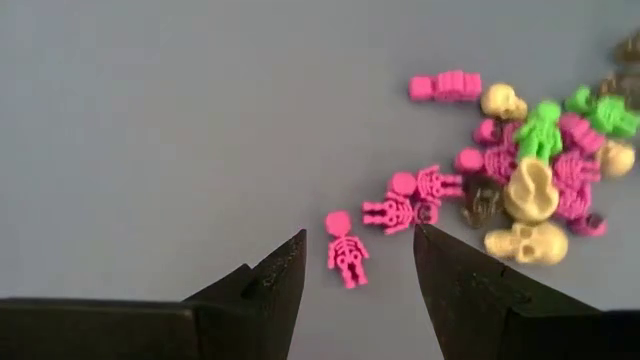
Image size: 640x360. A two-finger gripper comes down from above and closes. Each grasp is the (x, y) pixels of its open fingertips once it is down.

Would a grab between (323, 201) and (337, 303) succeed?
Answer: Yes

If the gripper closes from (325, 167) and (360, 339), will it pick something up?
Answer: Yes

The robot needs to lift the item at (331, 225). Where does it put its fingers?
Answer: [[334, 179], [352, 325]]

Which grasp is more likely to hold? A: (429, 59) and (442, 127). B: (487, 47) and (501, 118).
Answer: A

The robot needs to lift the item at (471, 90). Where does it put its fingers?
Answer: [[437, 65], [444, 121]]

